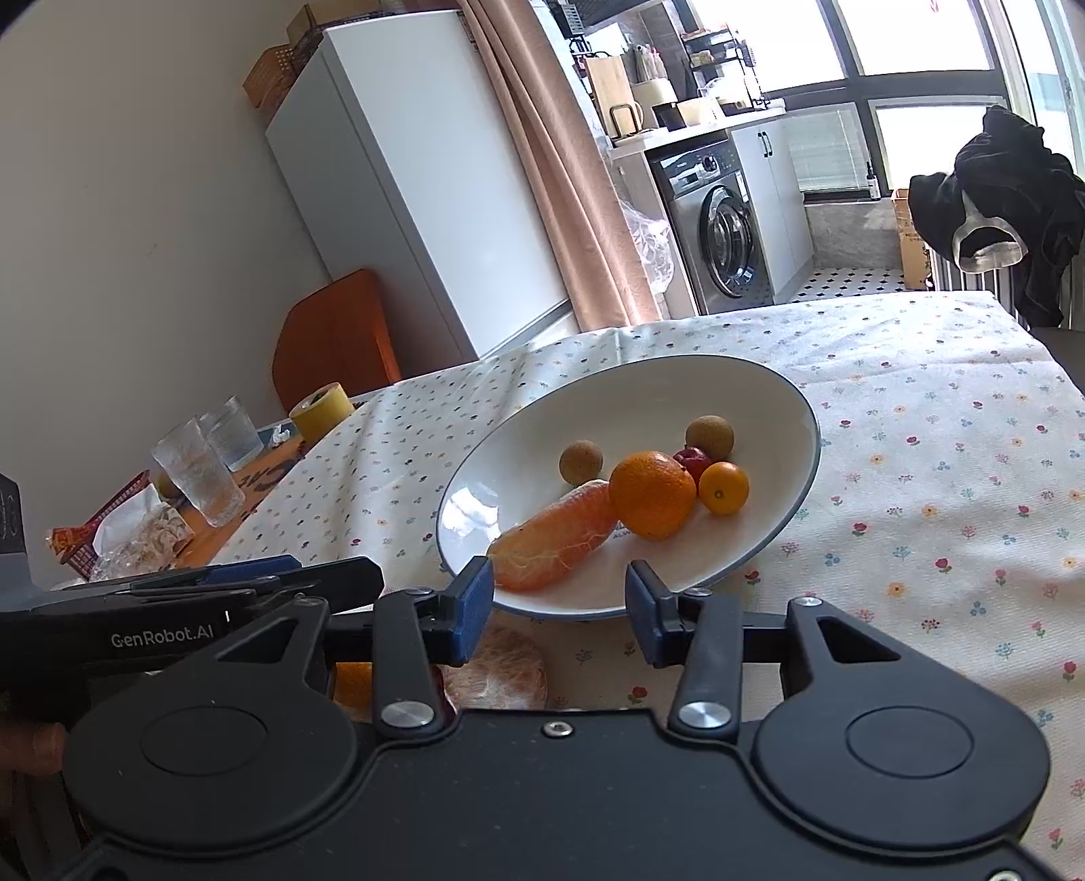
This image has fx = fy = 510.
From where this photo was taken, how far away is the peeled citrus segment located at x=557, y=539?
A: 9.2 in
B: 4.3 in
A: 9.2 in

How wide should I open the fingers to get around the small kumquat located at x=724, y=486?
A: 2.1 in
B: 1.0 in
B: 1.0 in

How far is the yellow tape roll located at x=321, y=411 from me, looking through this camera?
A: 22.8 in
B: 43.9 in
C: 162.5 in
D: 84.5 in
A: 22.8 in

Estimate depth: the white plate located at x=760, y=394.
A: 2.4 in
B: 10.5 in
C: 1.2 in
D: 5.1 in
B: 10.5 in

